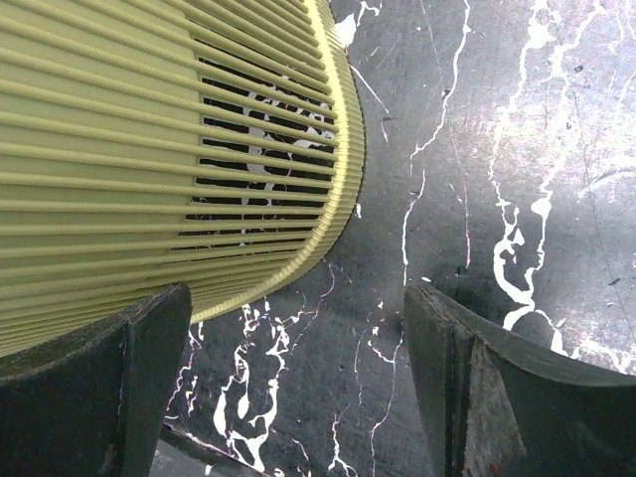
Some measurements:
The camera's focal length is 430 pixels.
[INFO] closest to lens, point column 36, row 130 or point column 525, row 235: point column 36, row 130
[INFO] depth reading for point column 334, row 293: 22.0 centimetres
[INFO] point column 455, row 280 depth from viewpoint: 19.4 centimetres
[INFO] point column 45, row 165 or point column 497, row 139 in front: point column 45, row 165
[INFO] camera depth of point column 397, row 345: 20.8 centimetres
